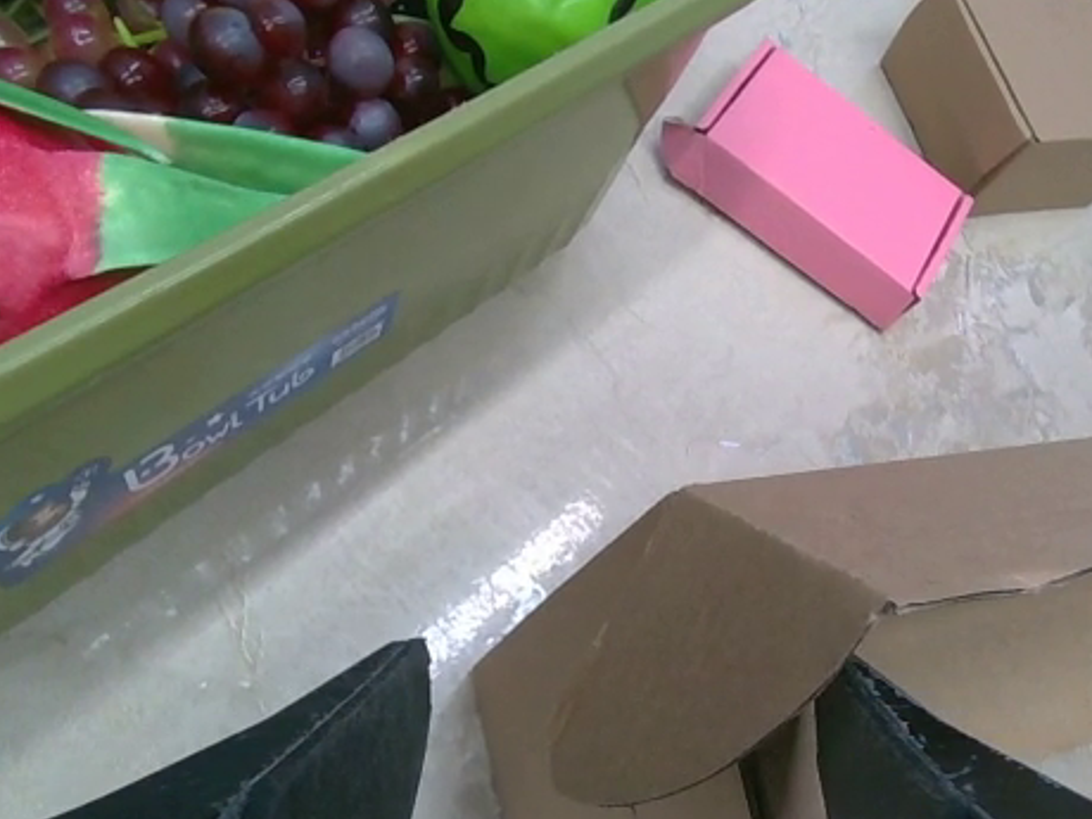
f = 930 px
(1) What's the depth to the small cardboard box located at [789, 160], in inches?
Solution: 16.6 in or so.
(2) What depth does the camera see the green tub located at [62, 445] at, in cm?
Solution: Close to 18.2 cm.
